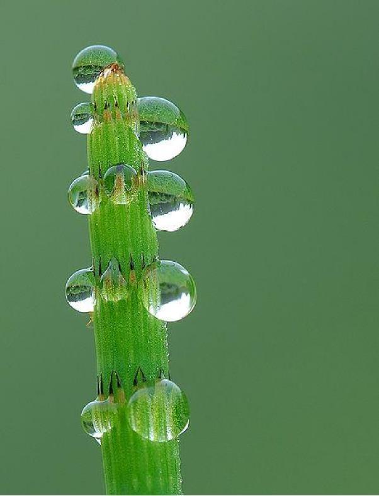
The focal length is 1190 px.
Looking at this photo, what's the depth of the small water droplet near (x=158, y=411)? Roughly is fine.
approximately 5 centimetres
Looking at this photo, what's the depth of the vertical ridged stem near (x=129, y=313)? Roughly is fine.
approximately 5 centimetres
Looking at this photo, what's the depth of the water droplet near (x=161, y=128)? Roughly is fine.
approximately 7 centimetres
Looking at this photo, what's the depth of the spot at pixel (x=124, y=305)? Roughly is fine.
approximately 5 centimetres
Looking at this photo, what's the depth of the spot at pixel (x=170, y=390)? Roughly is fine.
approximately 5 centimetres
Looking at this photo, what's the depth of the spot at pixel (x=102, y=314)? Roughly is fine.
approximately 5 centimetres
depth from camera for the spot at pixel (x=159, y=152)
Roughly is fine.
approximately 7 centimetres
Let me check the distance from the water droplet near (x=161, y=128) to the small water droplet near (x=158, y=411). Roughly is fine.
approximately 2 centimetres
